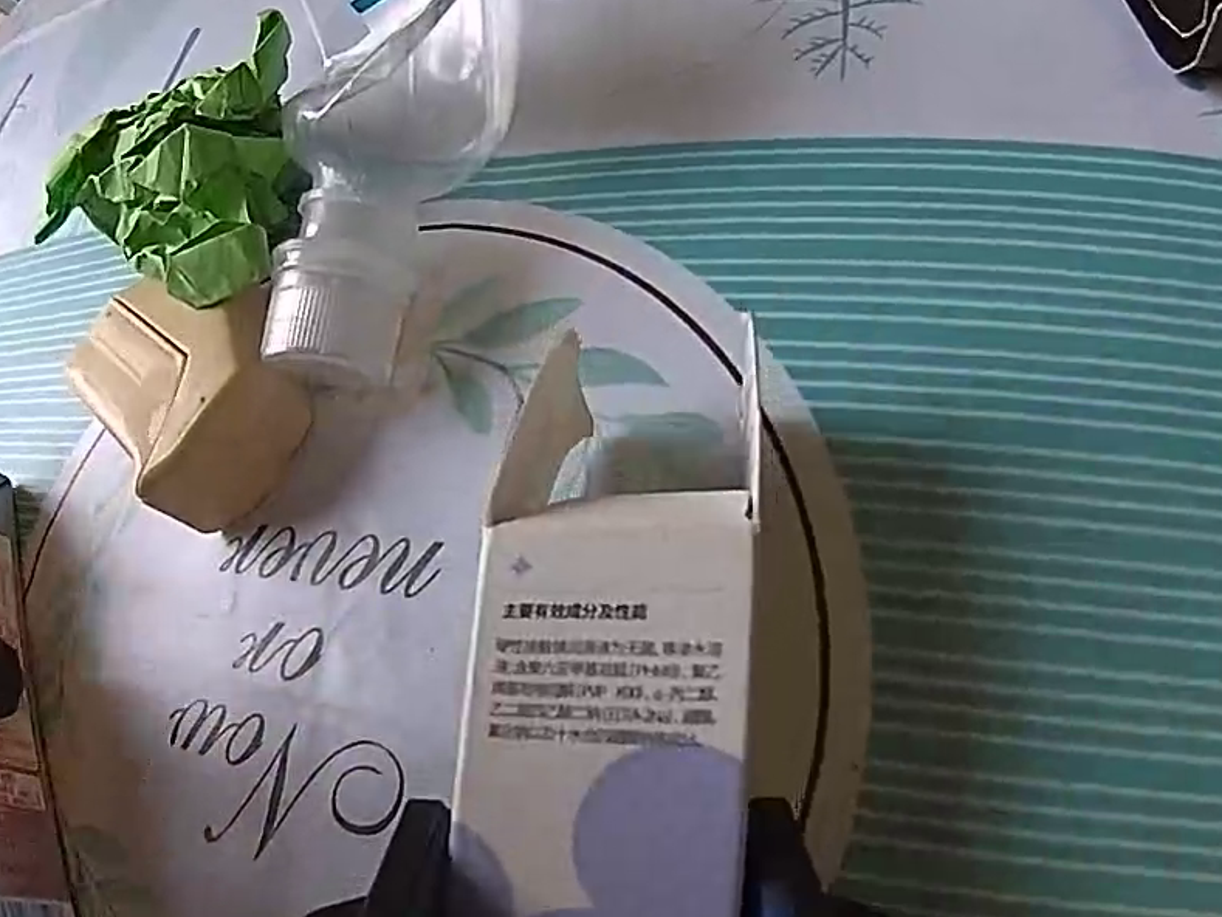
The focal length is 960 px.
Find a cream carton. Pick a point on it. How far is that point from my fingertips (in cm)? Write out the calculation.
Where the fingertips would meet: at (605, 827), depth ≈ 12.9 cm
Cream carton: at (593, 897), depth ≈ 10.1 cm
Ahead = object depth - fingertip depth = 10.1 - 12.9 = -2.8 cm
Right of the fingertips ≈ -0.1 cm
Down from the fingertips ≈ 0.0 cm
Total distance = √(ahead² + right² + down²) = √((-2.8)² + (-0.1)² + 0.0²) = 2.8 cm
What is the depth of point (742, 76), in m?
0.175
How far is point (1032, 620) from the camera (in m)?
0.128
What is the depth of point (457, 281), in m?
0.184
